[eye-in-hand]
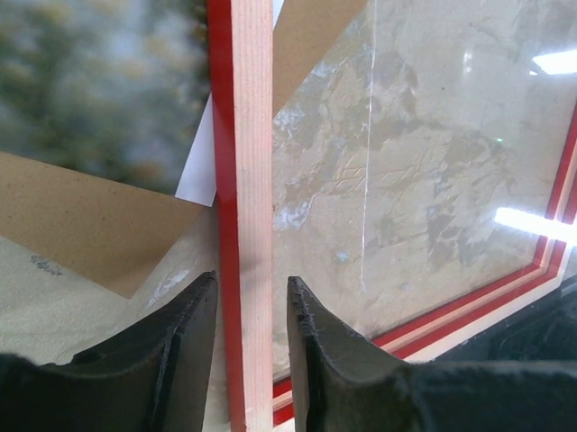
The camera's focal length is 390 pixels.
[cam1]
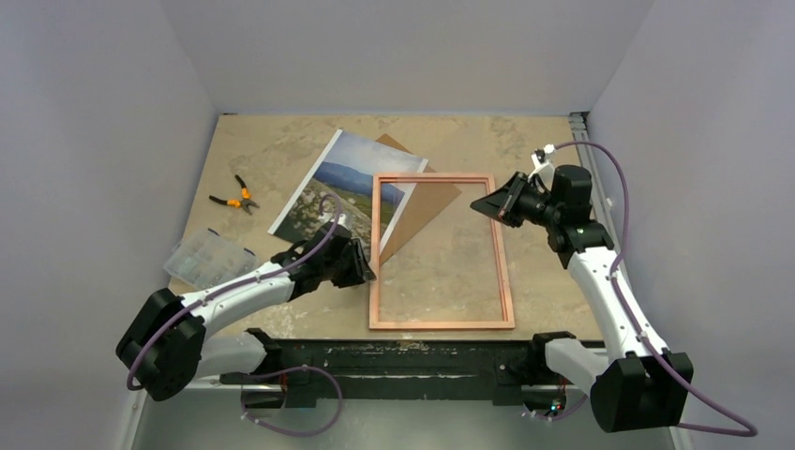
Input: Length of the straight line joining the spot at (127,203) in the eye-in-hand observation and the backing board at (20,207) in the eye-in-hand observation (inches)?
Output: 1.4
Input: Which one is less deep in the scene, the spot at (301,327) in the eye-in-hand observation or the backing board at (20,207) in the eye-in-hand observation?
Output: spot at (301,327) in the eye-in-hand observation
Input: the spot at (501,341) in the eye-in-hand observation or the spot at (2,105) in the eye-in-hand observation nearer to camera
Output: spot at (2,105) in the eye-in-hand observation
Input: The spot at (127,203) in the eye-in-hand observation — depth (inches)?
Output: 5.8
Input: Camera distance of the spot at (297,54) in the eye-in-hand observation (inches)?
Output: 6.5
